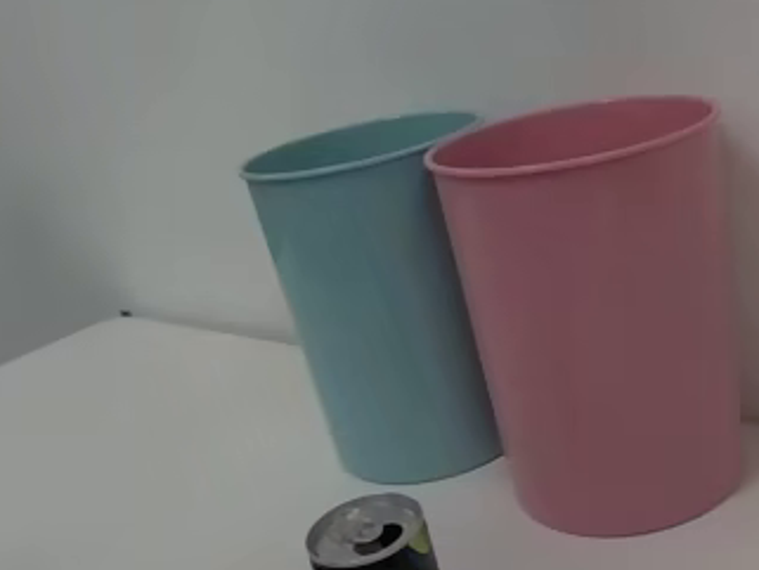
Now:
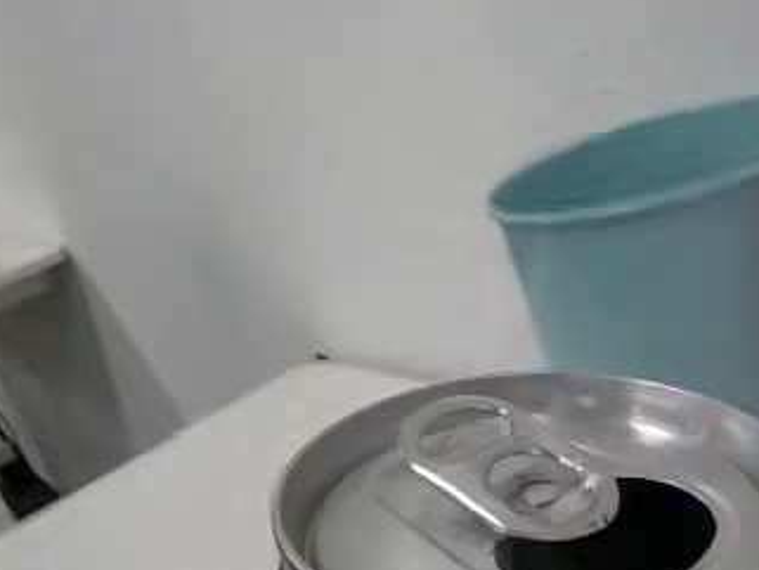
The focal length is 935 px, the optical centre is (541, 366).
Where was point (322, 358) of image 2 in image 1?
[126, 314]
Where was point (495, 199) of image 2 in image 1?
[244, 168]
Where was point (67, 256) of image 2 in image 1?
out of view
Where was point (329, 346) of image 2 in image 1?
[131, 303]
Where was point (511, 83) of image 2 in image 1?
[281, 92]
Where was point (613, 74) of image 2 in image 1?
[351, 91]
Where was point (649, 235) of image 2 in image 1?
[333, 191]
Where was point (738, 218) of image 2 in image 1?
[389, 185]
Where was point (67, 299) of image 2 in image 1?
out of view
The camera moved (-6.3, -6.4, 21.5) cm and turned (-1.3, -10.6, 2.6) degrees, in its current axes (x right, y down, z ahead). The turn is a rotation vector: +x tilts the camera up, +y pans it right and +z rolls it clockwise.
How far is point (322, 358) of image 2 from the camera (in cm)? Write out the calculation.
Same point in image 1: (126, 314)
Lens distortion: small
Without the rotation = (126, 314) rotated by (1.3, 10.6, -2.6) degrees = (317, 310)
Shift in y = 310 - 358 = -48 px
Pixels from centre = 310 - 366 = -56 px
Depth = (focal length * move down - pixels from centre * move ahead) / shift = (935 * (-6.4) - (-56) * 21.5) / (-48) = (-5984 - (-1204)) / (-48) = -4780 / (-48) = 99.6 cm
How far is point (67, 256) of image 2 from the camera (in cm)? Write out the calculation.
Same point in image 1: out of view, so can't triangulate
Estimated depth ≈ 151.1 cm
